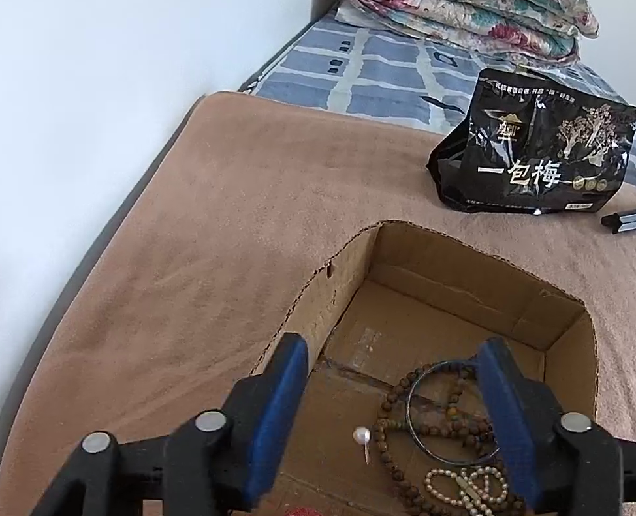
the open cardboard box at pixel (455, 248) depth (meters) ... 0.259
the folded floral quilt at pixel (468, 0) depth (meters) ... 0.833
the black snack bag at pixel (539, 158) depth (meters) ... 0.360
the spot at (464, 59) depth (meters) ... 0.845
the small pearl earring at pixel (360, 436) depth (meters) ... 0.218
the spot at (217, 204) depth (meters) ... 0.358
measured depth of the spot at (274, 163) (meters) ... 0.411
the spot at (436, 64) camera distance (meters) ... 0.769
